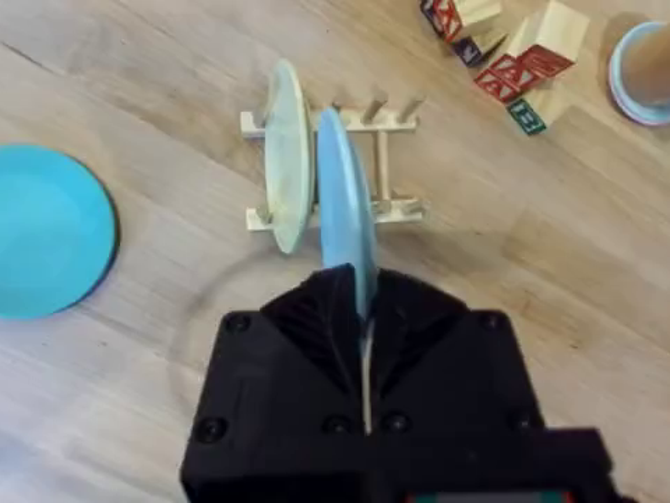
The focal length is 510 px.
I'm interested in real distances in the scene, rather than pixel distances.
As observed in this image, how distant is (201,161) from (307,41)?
0.386ft

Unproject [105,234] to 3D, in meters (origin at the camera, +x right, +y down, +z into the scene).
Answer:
(-0.155, -0.012, 0.353)

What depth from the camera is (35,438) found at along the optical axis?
1.172ft

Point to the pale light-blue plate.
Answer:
(344, 210)

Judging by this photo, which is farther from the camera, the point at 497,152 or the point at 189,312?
the point at 497,152

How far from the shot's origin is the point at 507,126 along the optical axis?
1.292 ft

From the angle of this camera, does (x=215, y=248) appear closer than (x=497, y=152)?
Yes

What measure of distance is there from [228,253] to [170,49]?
14.9 centimetres

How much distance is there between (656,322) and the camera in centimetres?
41.1

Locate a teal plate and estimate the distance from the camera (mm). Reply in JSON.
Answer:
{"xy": [18, 231], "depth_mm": 349}

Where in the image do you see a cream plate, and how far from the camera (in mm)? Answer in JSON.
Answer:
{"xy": [286, 155], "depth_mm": 316}

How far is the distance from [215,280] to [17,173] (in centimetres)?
14.6

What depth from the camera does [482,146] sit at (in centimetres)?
39.1

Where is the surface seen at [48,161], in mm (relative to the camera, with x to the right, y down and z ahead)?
(-191, -60, 350)

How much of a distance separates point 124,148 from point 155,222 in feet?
0.18

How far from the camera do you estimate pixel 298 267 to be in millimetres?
376

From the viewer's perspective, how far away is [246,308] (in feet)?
1.22

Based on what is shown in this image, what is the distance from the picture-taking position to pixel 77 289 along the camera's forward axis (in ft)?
1.15

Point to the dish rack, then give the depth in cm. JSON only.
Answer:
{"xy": [384, 168], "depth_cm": 37.6}

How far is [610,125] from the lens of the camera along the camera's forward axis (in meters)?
0.40
